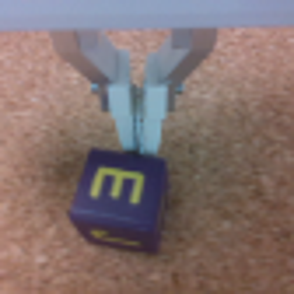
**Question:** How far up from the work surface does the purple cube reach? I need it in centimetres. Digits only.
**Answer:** 3.8

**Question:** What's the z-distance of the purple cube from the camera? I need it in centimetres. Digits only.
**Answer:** 15.1

